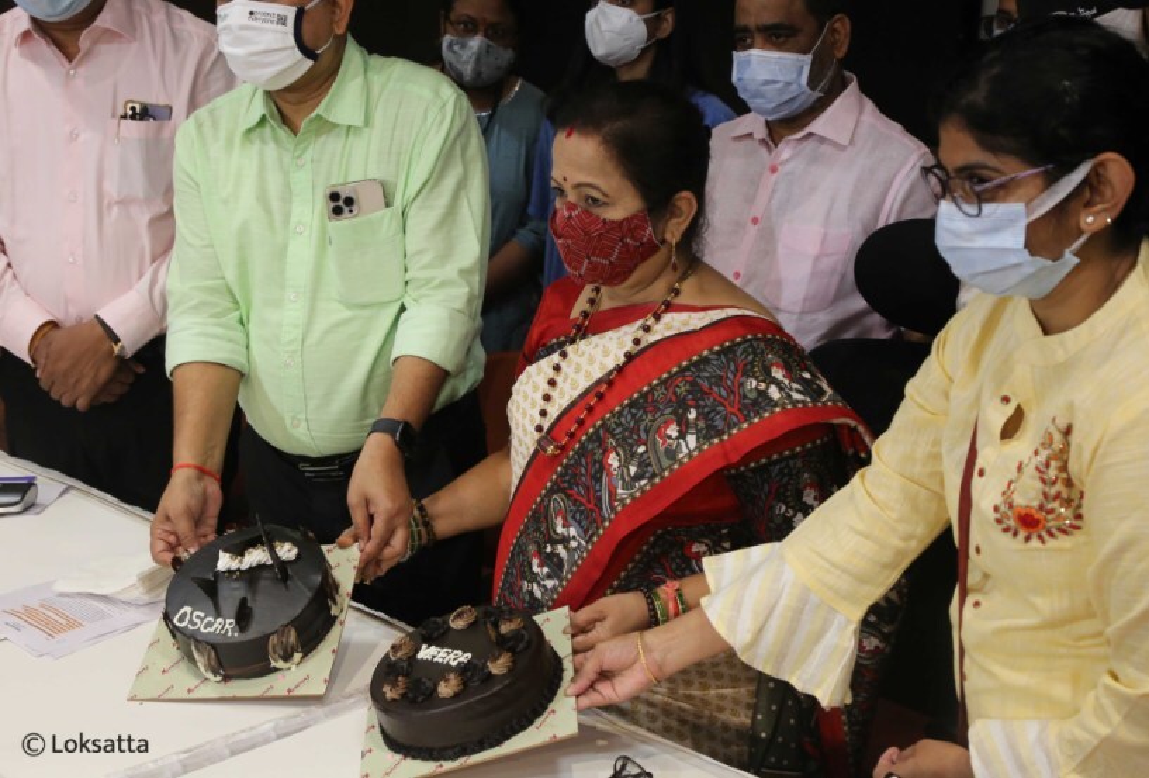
- Depth-wise, the smartphone in shirt pocket at pixel (364, 244) or the white face mask at pixel (1004, 244): which comes first? Answer in JSON.
- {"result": "white face mask"}
- Depth-wise, the chocolate cake at pixel (464, 684) or the red printed face mask at pixel (602, 244): which comes first? Answer in JSON.
- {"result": "chocolate cake"}
- Tell me how far into the scene the black trousers at pixel (332, 517) sits, measured from the camera. [m] Answer in JSON.
- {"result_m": 2.49}
- width of the black trousers at pixel (332, 517) in m? Answer in JSON.
- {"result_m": 0.36}
- Find the distance between the smartphone in shirt pocket at pixel (364, 244) and the black trousers at pixel (332, 517). [m] Answer in JSON.
- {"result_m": 0.40}
